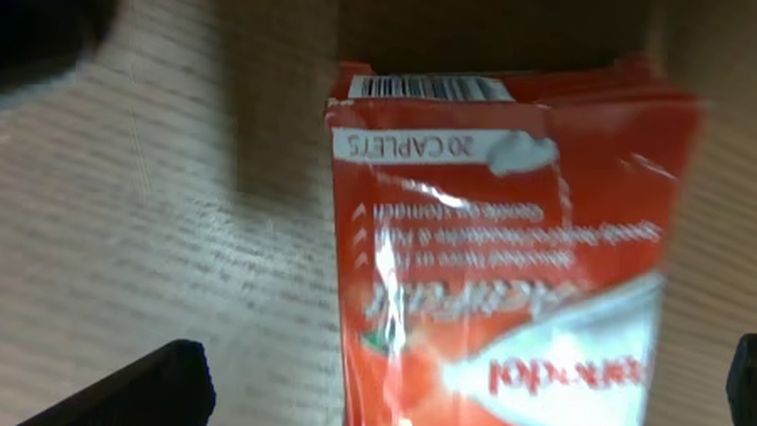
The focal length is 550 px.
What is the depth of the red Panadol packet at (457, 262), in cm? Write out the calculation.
Physical span ≈ 6.2 cm
Opposite edges: (338, 265), (661, 259)
Span in the image = √((661 − 338)² + (265 − 259)²) = 323 px
Distance = focal length × physical span / span in the image = 550 × 6.2 / 323 = 10.6 cm
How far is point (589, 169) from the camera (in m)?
0.10
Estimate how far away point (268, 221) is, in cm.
13.5
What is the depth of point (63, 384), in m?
0.14
